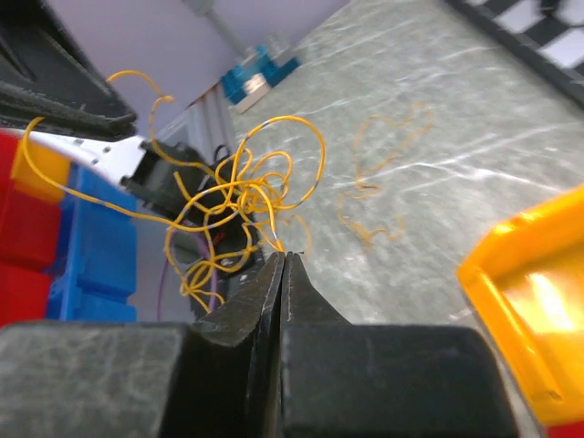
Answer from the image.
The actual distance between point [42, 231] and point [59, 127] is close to 465 mm.
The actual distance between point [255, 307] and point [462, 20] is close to 493 mm.
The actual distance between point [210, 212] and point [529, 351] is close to 368 mm.
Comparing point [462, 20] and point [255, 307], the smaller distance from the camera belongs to point [255, 307].
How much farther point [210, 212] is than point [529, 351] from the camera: 223 mm.
